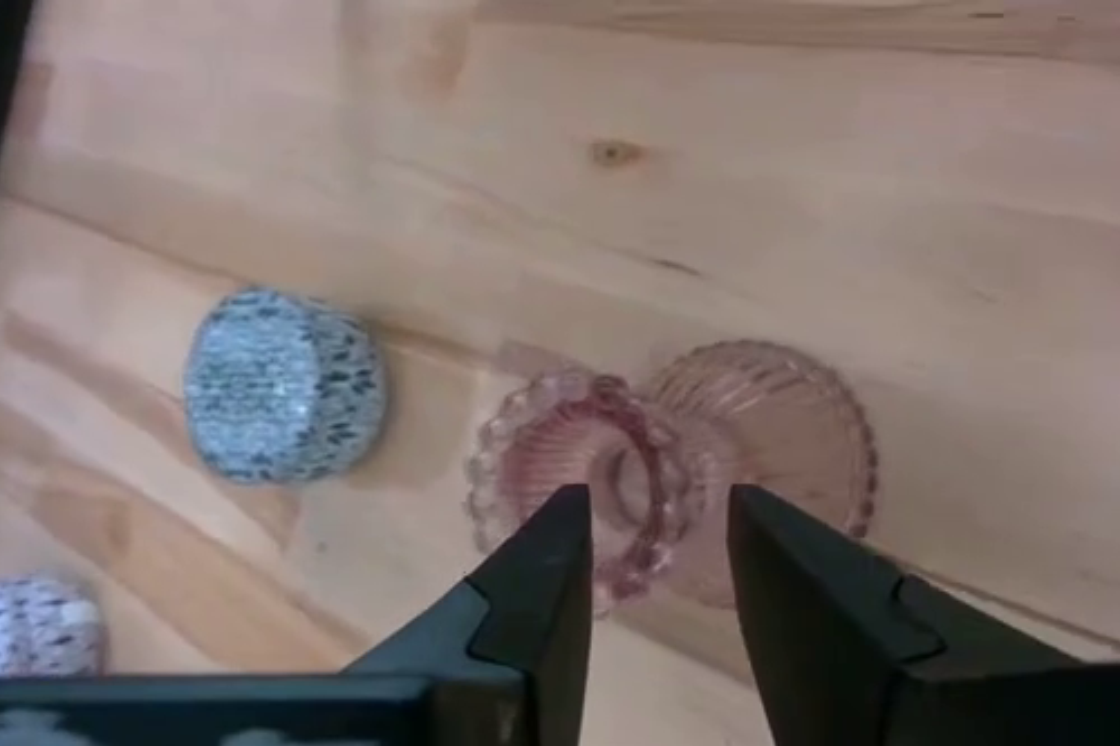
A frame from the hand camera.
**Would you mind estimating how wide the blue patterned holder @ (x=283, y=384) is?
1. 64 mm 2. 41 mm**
1

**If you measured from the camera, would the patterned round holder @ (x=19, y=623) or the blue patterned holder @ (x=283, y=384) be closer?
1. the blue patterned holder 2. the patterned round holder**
1

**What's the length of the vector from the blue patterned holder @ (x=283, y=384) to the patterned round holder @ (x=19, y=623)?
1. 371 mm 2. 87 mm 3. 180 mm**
3

